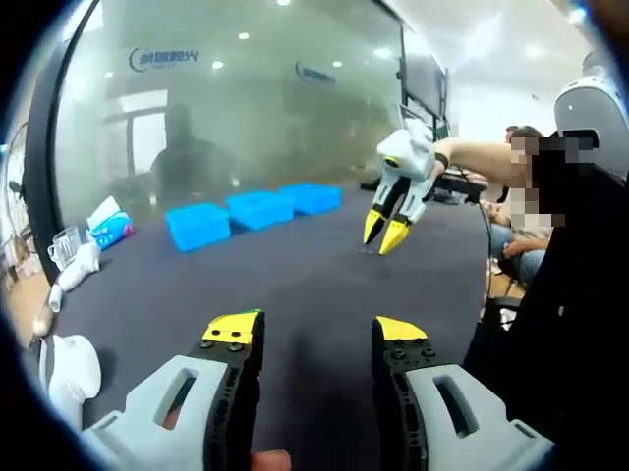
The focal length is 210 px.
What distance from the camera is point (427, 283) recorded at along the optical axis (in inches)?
9.67

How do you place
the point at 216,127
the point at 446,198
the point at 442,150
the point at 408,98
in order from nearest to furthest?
the point at 442,150, the point at 216,127, the point at 446,198, the point at 408,98

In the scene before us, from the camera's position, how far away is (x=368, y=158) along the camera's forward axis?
3.714 feet

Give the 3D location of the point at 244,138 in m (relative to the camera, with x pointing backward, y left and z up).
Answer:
(-0.627, 0.261, 0.305)

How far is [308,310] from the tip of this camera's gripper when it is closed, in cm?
9.4

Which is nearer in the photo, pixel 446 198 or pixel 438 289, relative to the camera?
pixel 438 289

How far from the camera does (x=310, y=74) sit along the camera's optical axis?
2.334 feet

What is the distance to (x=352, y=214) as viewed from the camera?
1.759ft

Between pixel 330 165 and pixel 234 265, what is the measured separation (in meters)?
0.758

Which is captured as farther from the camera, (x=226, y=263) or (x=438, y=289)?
(x=226, y=263)

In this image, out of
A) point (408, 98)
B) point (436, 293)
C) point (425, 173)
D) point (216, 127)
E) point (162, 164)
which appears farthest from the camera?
point (408, 98)

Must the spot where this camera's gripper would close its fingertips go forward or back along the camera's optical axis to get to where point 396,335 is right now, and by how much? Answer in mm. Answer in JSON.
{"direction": "back", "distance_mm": 43}

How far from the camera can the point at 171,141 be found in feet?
1.501

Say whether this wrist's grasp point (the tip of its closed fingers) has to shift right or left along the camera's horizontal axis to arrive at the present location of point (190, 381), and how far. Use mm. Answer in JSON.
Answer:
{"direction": "left", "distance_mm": 43}

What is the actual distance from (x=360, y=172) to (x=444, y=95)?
82.0 cm

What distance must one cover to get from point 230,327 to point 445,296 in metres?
0.239

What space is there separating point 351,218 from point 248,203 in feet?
0.929

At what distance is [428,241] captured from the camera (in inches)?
14.45

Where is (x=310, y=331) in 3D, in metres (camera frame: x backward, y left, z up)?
(-0.181, 0.011, -0.098)

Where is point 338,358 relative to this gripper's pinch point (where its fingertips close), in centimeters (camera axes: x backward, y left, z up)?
(-2.6, -1.7, -5.9)

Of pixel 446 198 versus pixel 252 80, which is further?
pixel 446 198

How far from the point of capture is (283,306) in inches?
8.44

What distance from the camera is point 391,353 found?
0.069 meters

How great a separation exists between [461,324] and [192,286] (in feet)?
1.091

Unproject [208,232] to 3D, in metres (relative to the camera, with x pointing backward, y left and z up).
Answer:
(-0.352, 0.211, -0.006)

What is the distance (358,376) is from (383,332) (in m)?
0.083

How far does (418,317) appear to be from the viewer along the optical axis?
7.47 inches
